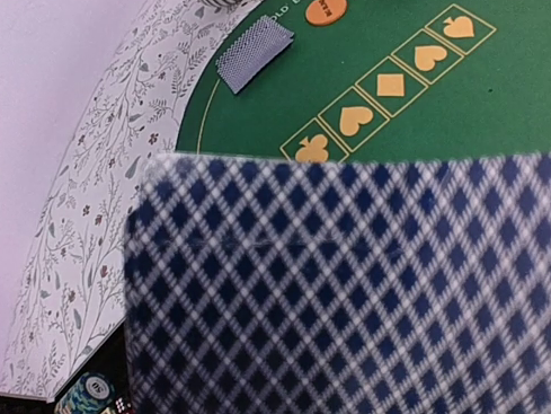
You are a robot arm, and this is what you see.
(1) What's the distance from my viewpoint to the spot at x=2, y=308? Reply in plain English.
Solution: The distance between the lens and the spot at x=2, y=308 is 0.505 metres.
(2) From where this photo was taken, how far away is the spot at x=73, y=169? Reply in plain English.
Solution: From the lens, the spot at x=73, y=169 is about 0.542 metres away.
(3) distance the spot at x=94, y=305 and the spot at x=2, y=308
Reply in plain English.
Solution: The 3D distance between the spot at x=94, y=305 and the spot at x=2, y=308 comes to 0.251 metres.
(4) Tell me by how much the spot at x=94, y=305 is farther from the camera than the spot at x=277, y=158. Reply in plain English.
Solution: How much farther the spot at x=94, y=305 is than the spot at x=277, y=158 from the camera: 0.068 metres.
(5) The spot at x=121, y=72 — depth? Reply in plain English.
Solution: Judging by eye, the spot at x=121, y=72 is 0.572 metres from the camera.
